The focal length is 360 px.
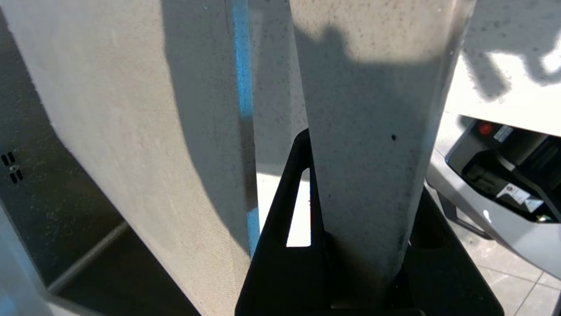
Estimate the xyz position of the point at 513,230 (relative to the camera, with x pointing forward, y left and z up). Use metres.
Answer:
(0.935, -0.646, -0.201)

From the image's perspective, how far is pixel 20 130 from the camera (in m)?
0.574

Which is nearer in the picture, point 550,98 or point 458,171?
point 550,98

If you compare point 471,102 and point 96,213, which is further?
point 96,213

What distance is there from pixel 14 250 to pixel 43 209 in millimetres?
86

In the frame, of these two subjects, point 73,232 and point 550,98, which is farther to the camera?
point 73,232

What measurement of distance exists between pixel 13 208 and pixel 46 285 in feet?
0.615

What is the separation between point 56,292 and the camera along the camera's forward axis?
0.717 meters

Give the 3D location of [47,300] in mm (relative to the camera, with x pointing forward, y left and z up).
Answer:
(713, 443, -271)

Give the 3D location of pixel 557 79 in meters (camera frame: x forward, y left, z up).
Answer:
(0.200, -0.168, 0.048)

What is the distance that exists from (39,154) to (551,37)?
27.55 inches

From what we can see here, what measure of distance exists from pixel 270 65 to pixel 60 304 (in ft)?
2.275

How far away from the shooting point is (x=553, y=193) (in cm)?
78.3

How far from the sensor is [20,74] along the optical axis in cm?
55.0

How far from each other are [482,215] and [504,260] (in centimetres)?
48.2

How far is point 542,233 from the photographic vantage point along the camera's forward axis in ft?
2.920

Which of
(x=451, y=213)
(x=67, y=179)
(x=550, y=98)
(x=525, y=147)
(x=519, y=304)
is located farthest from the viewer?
(x=519, y=304)

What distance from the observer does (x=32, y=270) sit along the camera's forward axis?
0.673m

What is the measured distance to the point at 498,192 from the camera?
2.994 ft

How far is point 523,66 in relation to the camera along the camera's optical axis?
20.4 centimetres

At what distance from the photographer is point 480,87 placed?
22.0cm

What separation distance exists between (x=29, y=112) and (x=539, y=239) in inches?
46.09

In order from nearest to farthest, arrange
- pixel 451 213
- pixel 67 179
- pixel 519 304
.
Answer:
pixel 67 179 < pixel 451 213 < pixel 519 304
